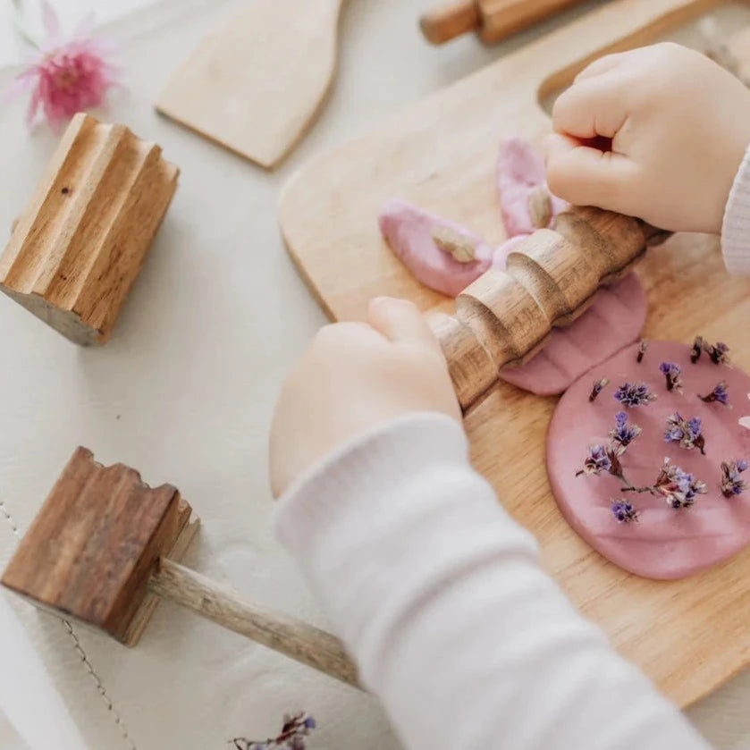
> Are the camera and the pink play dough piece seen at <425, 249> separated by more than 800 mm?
Nope.
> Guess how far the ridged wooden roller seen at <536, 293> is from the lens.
About 442 mm.
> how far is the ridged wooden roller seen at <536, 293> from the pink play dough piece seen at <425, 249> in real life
About 51 mm.
